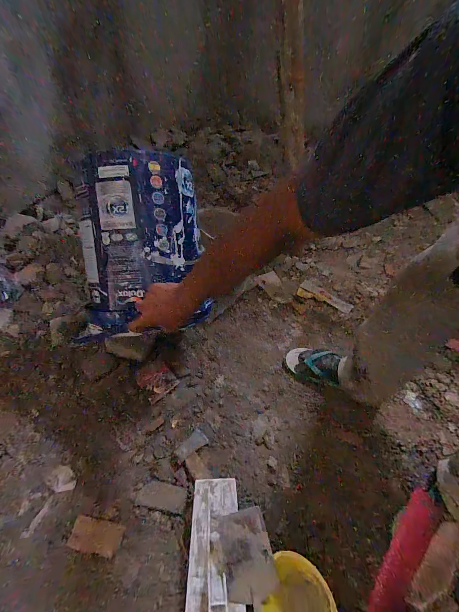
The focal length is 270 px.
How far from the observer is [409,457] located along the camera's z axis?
2.150 ft

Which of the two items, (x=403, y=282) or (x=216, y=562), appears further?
(x=403, y=282)

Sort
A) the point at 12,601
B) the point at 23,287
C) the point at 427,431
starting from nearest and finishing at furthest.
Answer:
the point at 12,601 → the point at 427,431 → the point at 23,287

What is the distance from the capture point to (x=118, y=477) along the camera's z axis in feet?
1.944

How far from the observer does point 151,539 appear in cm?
53.6

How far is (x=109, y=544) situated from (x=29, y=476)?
23.4 cm

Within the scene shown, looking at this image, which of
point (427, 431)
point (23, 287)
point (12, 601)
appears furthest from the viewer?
point (23, 287)

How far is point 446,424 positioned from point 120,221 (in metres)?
0.968

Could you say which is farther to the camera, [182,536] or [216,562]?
[182,536]

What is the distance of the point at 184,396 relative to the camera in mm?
735

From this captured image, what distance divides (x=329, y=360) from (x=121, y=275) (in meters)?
0.630

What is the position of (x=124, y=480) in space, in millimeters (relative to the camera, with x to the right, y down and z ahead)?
(-231, 386, 588)

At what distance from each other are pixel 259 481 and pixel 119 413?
14.99 inches

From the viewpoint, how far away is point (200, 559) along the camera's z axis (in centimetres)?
49.2

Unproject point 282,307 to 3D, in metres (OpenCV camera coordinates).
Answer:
(0.192, 0.005, 0.958)

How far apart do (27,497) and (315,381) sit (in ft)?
2.429

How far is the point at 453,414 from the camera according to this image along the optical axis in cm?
74.6

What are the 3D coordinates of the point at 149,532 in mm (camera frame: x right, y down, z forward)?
(-162, 460, 541)

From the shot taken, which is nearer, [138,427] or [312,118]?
[312,118]

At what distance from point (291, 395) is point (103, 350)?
0.561 meters

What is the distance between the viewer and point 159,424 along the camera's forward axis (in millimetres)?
676

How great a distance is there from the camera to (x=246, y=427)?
2.308ft

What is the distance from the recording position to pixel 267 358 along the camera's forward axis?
840mm
